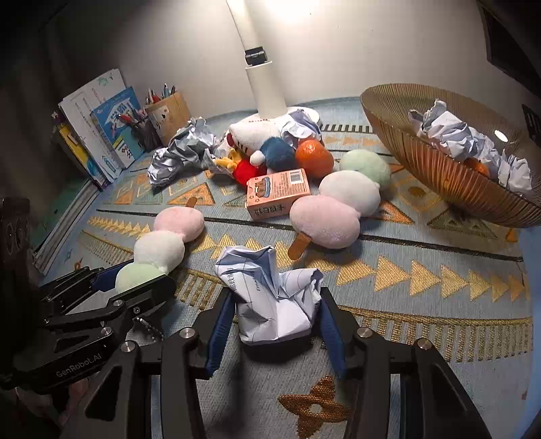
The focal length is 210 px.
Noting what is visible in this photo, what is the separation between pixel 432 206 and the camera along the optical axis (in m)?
0.150

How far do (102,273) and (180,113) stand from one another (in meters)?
0.394

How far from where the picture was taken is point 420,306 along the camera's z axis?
107mm

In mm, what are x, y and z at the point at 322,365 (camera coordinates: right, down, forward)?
(30, 75, 105)

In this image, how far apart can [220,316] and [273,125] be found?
0.678 ft

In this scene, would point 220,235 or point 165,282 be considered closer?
point 165,282

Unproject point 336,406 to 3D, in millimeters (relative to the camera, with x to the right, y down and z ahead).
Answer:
(37, 96, 87)

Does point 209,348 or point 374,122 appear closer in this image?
point 209,348

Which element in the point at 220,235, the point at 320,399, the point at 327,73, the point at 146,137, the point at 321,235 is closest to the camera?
the point at 320,399

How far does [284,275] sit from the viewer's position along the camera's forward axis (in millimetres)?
117

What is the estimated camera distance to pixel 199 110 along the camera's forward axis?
418 millimetres

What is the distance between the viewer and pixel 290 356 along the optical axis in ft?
0.372

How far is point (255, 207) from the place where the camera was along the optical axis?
0.178 m

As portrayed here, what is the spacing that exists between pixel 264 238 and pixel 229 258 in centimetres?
6.6

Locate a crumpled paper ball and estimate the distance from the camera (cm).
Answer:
[274, 299], 11.0 cm

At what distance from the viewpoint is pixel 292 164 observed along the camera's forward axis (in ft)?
0.661

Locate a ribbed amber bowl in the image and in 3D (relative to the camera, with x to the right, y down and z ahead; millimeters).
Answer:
(436, 169), at (110, -47, 101)

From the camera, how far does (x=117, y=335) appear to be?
0.079 metres

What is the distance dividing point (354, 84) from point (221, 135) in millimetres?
270
